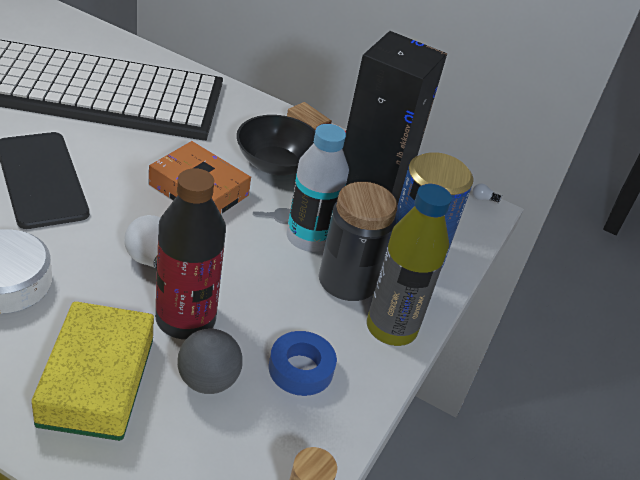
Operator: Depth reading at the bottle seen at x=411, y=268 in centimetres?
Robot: 74.4
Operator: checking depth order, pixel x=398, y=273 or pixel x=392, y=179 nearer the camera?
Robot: pixel x=398, y=273
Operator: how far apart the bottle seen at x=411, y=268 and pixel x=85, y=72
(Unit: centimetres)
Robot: 53.8
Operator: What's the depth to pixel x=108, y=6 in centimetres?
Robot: 289.5
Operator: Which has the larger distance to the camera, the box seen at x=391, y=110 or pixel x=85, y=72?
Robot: pixel x=85, y=72
